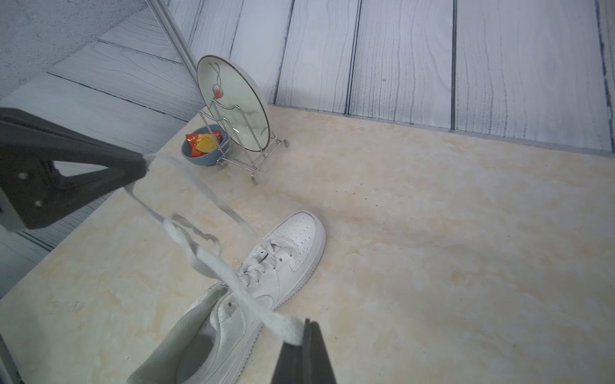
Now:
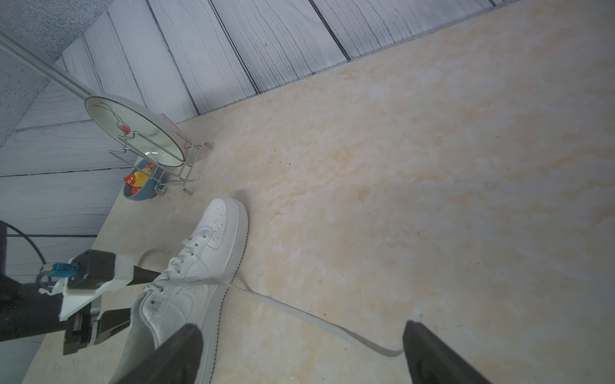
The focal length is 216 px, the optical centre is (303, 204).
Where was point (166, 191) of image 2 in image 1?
[225, 167]
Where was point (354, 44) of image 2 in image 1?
[467, 120]
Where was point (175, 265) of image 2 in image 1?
[257, 272]
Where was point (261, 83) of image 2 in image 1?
[355, 107]
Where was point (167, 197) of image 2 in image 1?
[225, 174]
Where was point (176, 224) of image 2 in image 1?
[232, 208]
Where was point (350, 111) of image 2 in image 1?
[453, 185]
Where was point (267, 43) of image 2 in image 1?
[385, 79]
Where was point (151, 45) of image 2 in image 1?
[270, 26]
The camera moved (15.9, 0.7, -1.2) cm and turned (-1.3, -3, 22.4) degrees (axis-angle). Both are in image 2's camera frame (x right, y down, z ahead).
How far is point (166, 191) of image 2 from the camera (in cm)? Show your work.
Match in image 1: (225, 167)
Lens distortion: small
With the camera's turn undone = (225, 167) rotated by (1.3, 3, -22.4) degrees = (228, 193)
Disparity in x = 228 - 166 = 62 px
Pixels from centre = 228 - 303 = -75 px
Depth = (focal length × move right - pixels from centre × move ahead) / disparity = (216 × 15.9 - (-75) × (-1.2)) / 62 = (3434.4 - 90) / 62 = 3344.4 / 62 = 53.9 cm
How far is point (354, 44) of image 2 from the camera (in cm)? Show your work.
Match in image 1: (467, 120)
Lens distortion: small, but non-square pixels can throw off triangulation
Depth ≈ 40.7 cm
